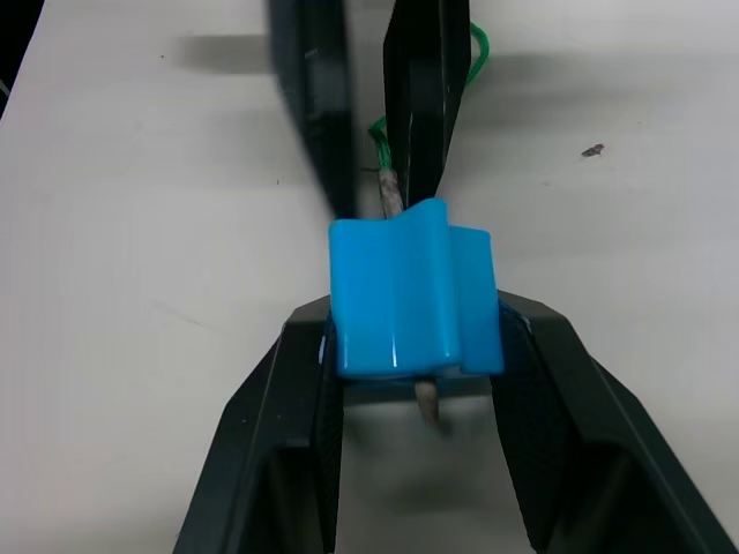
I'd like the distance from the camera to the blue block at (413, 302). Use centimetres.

7.6 centimetres

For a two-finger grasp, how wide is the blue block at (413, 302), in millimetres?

29 millimetres

